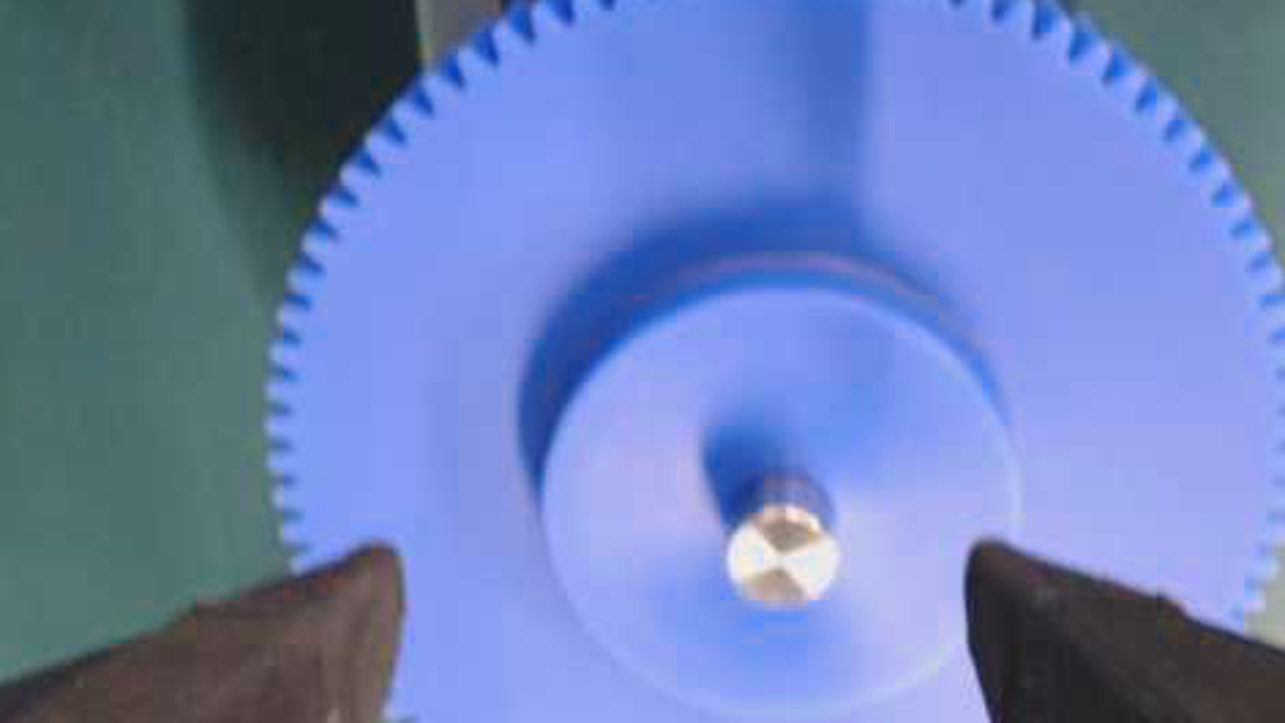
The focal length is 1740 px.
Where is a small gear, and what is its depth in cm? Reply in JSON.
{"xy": [798, 246], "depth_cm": 19.8}
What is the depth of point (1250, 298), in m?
0.199
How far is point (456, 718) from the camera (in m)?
0.227
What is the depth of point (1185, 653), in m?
0.122
